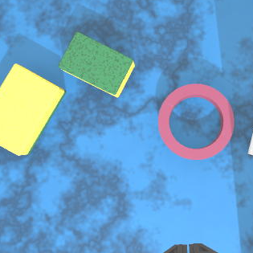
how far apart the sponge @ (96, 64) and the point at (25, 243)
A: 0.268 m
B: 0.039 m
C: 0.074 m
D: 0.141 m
A
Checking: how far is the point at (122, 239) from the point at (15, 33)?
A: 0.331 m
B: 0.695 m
A
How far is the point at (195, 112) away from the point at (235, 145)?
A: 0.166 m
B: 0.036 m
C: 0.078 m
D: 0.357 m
C
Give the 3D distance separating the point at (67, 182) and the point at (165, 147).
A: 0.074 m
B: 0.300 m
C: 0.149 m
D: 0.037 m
C
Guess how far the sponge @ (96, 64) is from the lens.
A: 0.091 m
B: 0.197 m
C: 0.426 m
C
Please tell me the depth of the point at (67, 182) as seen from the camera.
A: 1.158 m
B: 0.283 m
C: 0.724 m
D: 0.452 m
D
